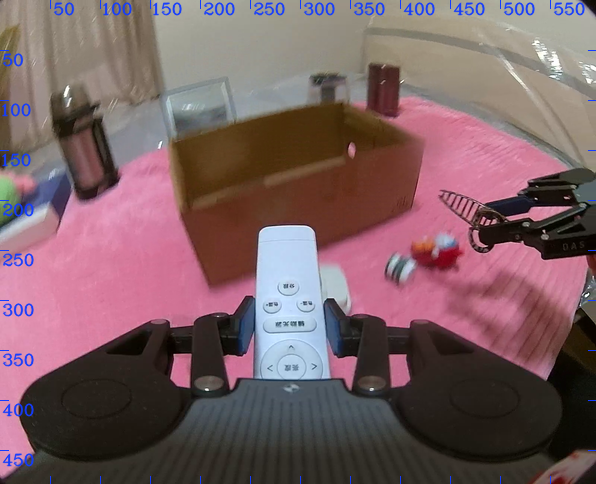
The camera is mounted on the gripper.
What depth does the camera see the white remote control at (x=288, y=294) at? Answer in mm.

approx. 152 millimeters

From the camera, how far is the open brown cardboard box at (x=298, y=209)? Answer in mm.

approx. 313 millimeters

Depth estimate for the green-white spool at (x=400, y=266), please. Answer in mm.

approx. 313 millimeters

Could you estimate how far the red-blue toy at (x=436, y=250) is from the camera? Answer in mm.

approx. 319 millimeters

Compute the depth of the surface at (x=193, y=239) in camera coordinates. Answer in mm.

approx. 278 millimeters

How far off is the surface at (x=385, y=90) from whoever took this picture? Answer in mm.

approx. 765 millimeters

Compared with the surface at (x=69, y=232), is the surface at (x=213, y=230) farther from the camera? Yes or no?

no

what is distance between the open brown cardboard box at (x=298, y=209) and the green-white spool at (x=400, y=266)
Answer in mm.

approx. 140 millimeters

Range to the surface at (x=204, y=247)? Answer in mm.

approx. 290 millimeters

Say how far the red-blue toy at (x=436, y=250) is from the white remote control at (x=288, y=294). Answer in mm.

approx. 251 millimeters

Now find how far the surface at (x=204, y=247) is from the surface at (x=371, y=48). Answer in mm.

approx. 1736 millimeters

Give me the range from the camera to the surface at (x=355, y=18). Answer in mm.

approx. 1273 millimeters

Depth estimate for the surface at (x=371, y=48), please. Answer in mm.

approx. 1400 millimeters

